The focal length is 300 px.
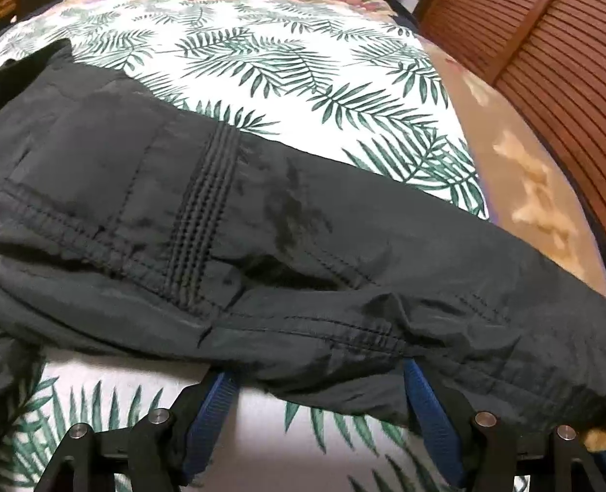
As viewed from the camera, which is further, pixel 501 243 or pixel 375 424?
pixel 501 243

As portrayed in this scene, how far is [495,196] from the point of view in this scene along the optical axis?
18.7 centimetres

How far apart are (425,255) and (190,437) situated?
121 mm

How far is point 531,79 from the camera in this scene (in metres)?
0.404

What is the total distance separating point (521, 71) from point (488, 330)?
0.648 meters

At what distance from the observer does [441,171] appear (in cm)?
19.5

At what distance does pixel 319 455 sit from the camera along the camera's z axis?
9.9cm

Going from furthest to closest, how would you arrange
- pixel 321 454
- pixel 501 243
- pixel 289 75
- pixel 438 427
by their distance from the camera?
pixel 289 75 → pixel 501 243 → pixel 321 454 → pixel 438 427

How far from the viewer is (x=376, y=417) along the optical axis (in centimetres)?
10.9

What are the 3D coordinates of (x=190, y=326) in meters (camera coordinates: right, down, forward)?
(-0.044, 0.030, 0.108)

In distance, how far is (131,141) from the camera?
4.59 inches

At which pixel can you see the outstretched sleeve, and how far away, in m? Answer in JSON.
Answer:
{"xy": [282, 259], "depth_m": 0.121}

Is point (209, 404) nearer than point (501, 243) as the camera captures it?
Yes

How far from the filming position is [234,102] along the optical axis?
218mm

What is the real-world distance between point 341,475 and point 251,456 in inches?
1.49

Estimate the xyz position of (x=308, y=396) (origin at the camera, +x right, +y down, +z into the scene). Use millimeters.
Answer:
(2, 60, 110)

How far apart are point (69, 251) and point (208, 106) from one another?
0.515ft

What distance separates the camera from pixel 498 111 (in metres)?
0.259
